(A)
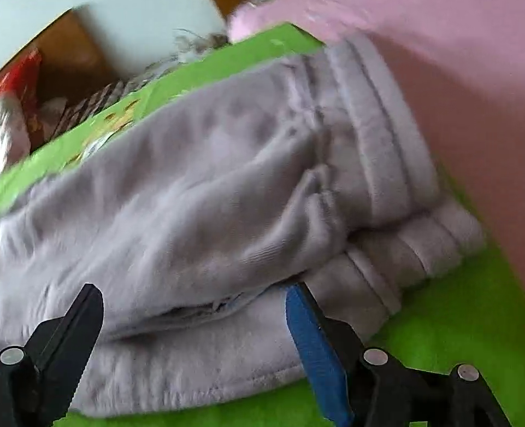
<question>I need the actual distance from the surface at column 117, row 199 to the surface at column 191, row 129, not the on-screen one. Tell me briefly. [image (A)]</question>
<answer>~3 inches</answer>
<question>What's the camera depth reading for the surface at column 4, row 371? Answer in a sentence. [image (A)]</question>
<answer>The surface at column 4, row 371 sits about 2 inches away.</answer>
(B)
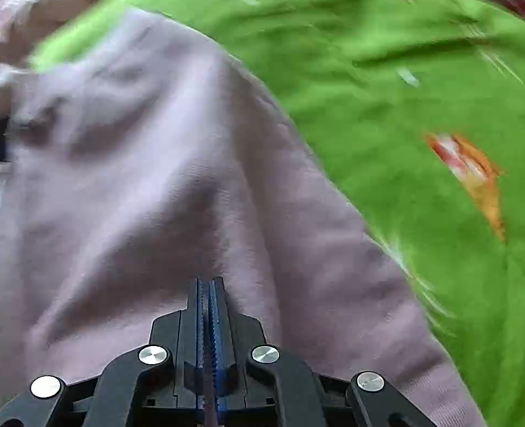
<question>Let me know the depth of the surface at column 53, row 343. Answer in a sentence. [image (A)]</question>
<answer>The surface at column 53, row 343 sits about 3 inches away.</answer>
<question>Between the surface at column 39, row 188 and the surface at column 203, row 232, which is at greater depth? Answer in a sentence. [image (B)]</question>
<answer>My answer is the surface at column 39, row 188.</answer>
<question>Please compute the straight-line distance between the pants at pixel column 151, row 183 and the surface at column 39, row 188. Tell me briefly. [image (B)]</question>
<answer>Around 4 inches, point to point.</answer>
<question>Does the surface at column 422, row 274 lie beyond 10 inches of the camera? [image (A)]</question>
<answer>No</answer>
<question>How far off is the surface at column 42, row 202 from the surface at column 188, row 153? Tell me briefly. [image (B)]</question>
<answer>approx 4 inches</answer>
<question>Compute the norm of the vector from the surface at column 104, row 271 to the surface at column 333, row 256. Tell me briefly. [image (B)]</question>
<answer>Looks like 4 inches.</answer>
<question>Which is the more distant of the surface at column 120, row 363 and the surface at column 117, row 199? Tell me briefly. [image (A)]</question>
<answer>The surface at column 117, row 199.</answer>
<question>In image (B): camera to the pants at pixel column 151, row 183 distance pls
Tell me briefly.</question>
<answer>6 inches, roughly.</answer>
